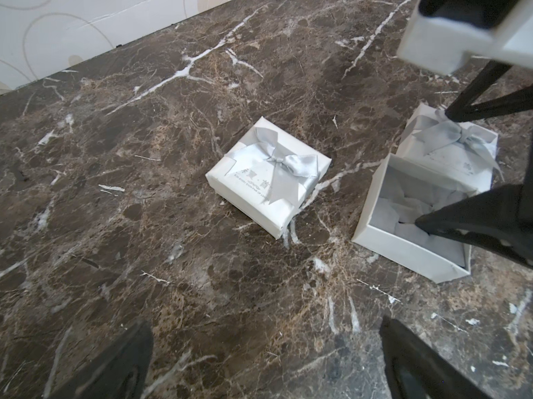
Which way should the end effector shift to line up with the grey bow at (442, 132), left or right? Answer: Right
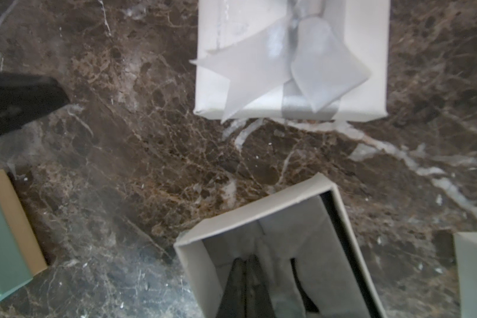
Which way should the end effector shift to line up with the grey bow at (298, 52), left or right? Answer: Right
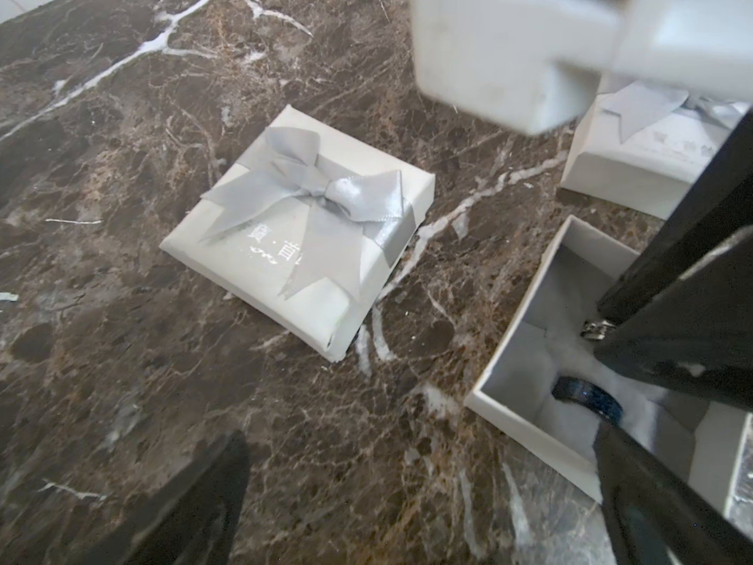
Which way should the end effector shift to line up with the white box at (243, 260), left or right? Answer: Left
